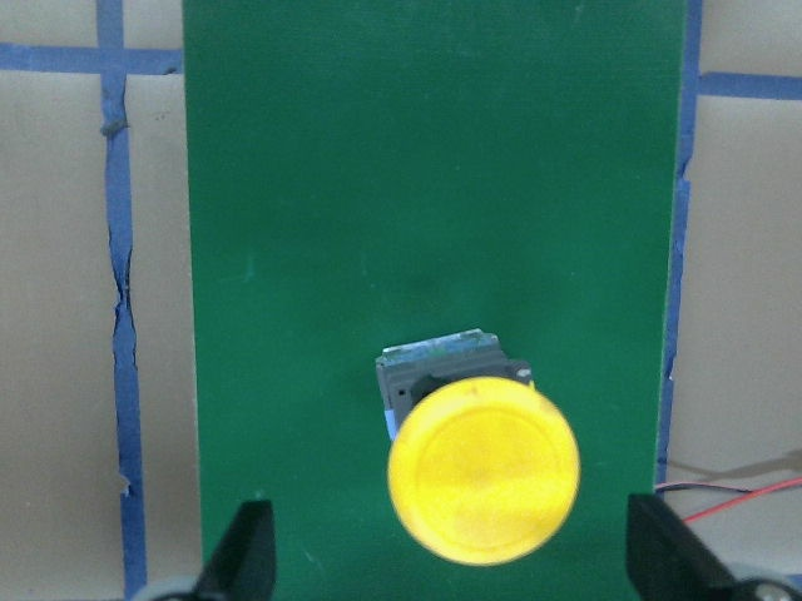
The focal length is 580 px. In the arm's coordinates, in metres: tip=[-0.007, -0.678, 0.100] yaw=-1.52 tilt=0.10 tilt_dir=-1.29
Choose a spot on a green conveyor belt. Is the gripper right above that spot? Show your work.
Green conveyor belt: at (427, 189)
Going straight down, the gripper lands at: (446, 510)
Gap right in the image ≈ 0.000 m
Gap up in the image ≈ 0.089 m
Image right, in the arm's axes = (cos(yaw), sin(yaw)) = (cos(-1.52), sin(-1.52)) = (0.051, -0.999)
Image up, in the arm's axes = (-sin(yaw), cos(yaw)) = (0.999, 0.051)
Move = gap right × image right + gap up × image up = 0.000 × (0.051, -0.999) + 0.089 × (0.999, 0.051) = (0.089, 0.005) m
Target = tip + move = (-0.007, -0.678) + (0.089, 0.005) = (0.082, -0.673) m
Distance to move = √(0.089² + 0.005²) = 0.089 m
Lined up (within 0.02 m)? 0.089 ≥ 0.02, so no
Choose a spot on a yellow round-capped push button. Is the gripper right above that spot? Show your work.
Yellow round-capped push button: at (483, 470)
Going straight down, the gripper lands at: (446, 510)
Gap right in the image ≈ 0.003 m
Gap up in the image ≈ 0.023 m
Image right, in the arm's axes = (cos(yaw), sin(yaw)) = (cos(-1.52), sin(-1.52)) = (0.051, -0.999)
Image up, in the arm's axes = (-sin(yaw), cos(yaw)) = (0.999, 0.051)
Move = gap right × image right + gap up × image up = 0.003 × (0.051, -0.999) + 0.023 × (0.999, 0.051) = (0.023, -0.002) m
Target = tip + move = (-0.007, -0.678) + (0.023, -0.002) = (0.016, -0.680) m
Distance to move = √(0.023² + (-0.002)²) = 0.023 m
Lined up (within 0.02 m)? 0.023 ≥ 0.02, so no
